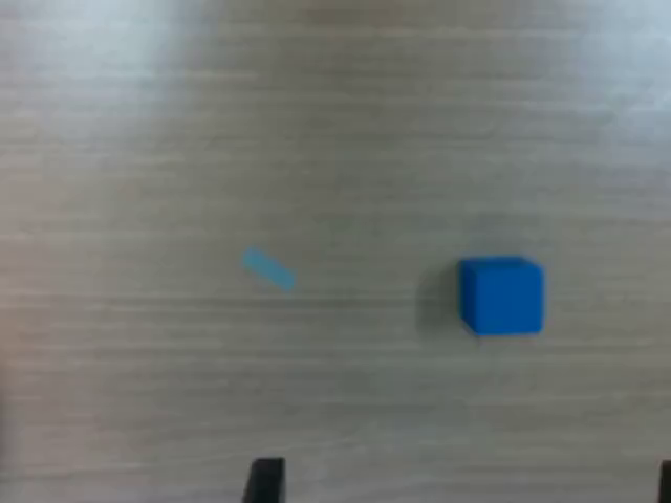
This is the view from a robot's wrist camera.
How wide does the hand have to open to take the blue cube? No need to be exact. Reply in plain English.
Looks like 3 cm.
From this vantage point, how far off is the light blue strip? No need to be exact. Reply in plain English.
I'd say 26 cm.
